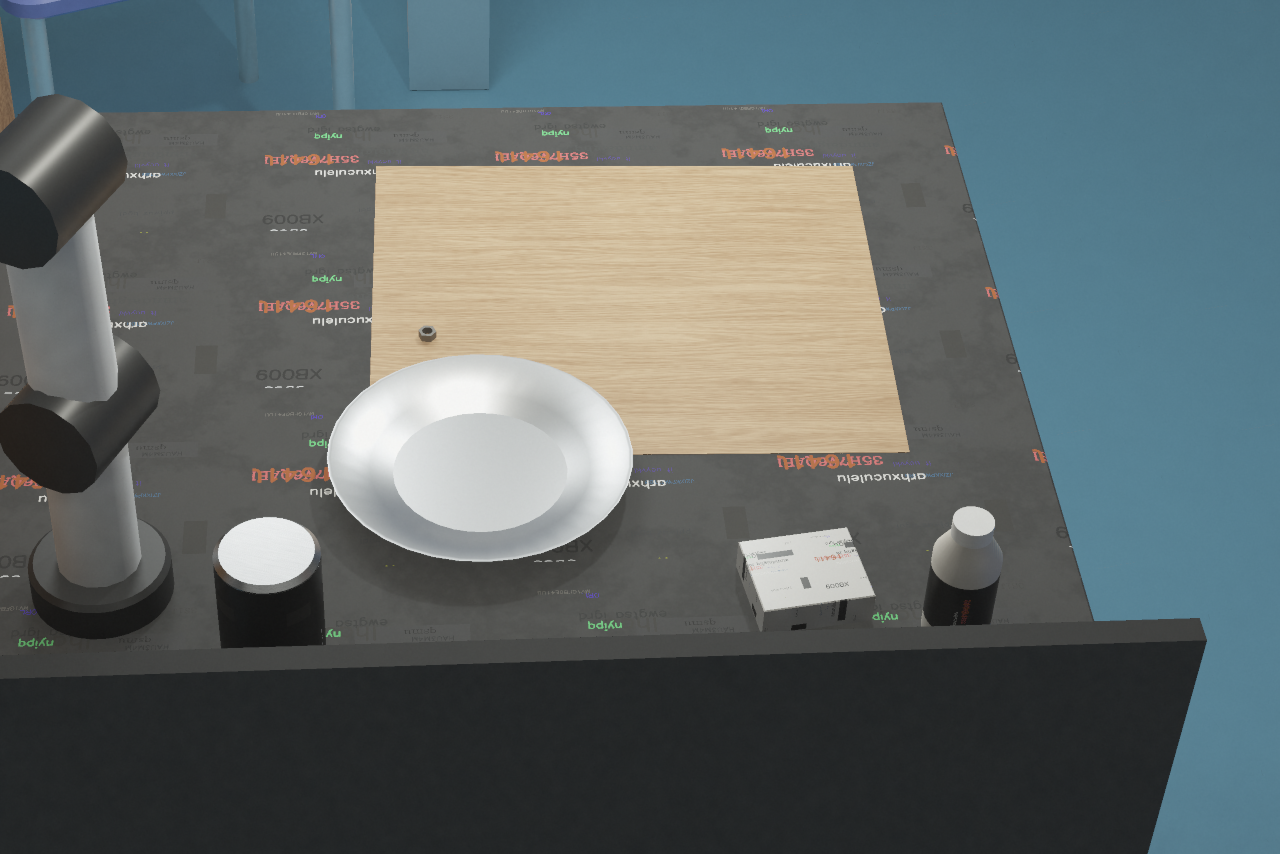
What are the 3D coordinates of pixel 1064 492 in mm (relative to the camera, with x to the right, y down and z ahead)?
(511, 79, 3096)

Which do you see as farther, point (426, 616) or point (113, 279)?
point (113, 279)

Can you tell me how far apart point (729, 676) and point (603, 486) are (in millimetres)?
341

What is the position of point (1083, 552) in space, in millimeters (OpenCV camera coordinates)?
(521, 147, 3021)

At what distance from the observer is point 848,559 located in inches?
75.00

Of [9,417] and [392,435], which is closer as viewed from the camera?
[9,417]

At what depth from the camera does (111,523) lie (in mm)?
1804

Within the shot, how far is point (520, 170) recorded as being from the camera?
2.288 metres

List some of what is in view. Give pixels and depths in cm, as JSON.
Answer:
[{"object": "bottle", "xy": [964, 572], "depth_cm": 182.6}, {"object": "plate", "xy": [479, 458], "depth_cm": 200.1}]

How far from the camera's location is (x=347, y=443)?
1.987 m

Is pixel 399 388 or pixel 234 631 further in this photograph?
pixel 399 388

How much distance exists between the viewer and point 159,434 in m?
2.012

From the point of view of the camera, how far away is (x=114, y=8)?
3.780 meters

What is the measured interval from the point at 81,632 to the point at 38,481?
0.444 feet

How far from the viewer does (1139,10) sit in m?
3.897

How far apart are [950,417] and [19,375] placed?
0.746 m

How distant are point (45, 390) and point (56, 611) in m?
0.195

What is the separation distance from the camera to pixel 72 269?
1.654m
